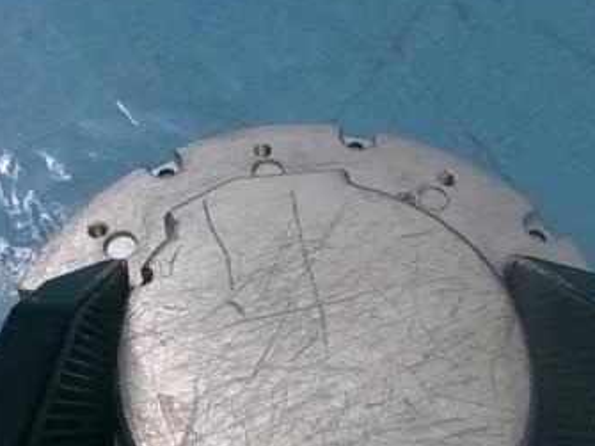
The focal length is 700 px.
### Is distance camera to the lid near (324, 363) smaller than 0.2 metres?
Yes

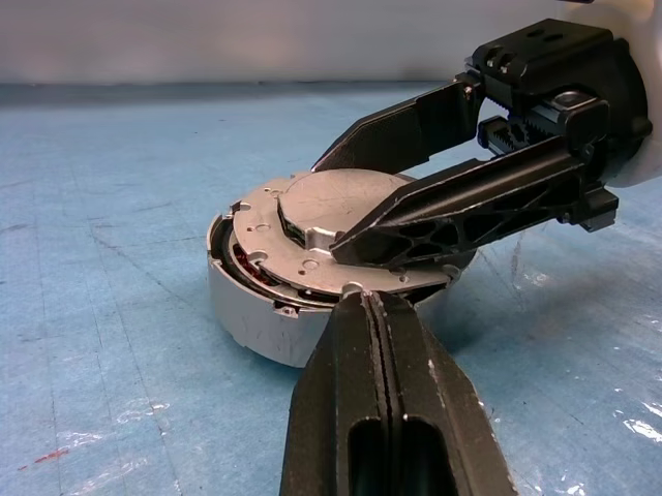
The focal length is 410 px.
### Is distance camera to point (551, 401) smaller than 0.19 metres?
Yes

